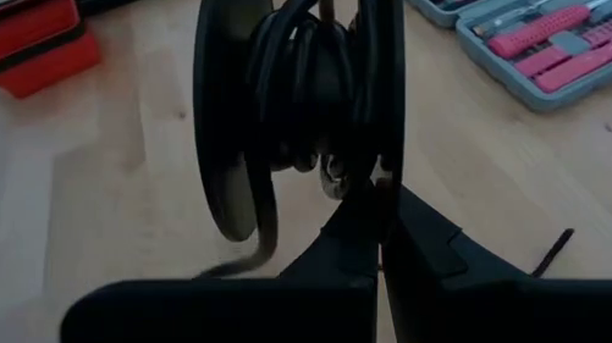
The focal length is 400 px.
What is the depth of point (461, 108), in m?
0.343
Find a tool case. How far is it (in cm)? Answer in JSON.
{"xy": [564, 64], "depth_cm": 32.8}
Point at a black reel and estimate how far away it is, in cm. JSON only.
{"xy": [298, 95], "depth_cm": 10.0}
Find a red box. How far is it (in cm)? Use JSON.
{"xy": [27, 31], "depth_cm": 46.0}
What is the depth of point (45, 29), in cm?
46.2
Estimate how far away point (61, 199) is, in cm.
33.8
